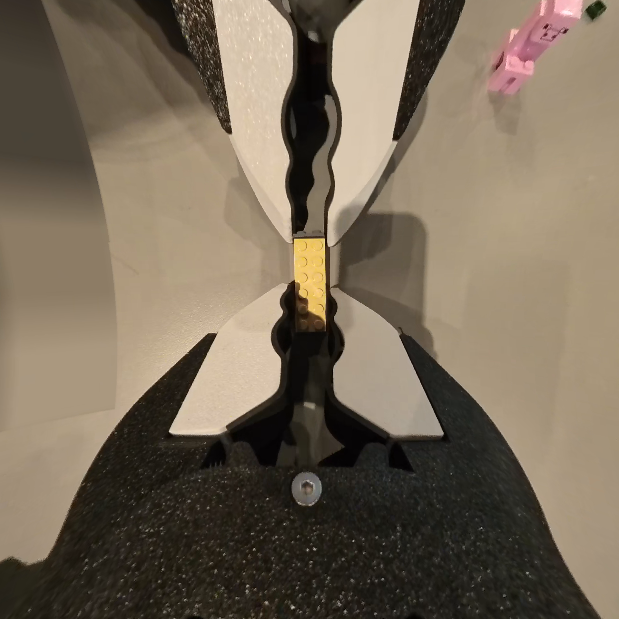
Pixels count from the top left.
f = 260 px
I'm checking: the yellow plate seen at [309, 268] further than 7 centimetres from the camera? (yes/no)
yes

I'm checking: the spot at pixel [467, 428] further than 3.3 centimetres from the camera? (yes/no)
yes

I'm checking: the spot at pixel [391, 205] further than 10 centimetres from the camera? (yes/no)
yes

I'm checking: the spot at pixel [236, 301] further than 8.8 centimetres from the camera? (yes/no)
yes

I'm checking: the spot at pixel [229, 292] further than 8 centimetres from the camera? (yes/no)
yes

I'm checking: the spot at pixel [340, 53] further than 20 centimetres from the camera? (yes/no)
no

